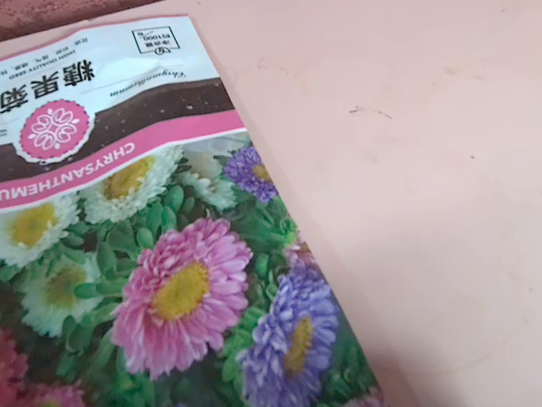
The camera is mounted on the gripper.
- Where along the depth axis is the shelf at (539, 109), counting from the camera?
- About 0.162 m.
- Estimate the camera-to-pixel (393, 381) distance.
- Maybe 0.111 m.
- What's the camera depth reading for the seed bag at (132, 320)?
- 0.115 m.
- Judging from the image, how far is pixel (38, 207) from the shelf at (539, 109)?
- 0.158 m or so.
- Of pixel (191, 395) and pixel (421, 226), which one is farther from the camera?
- Pixel (421, 226), I'd say.
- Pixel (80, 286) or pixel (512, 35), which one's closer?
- It looks like pixel (80, 286) is nearer.
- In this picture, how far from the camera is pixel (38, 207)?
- Roughly 0.133 m.
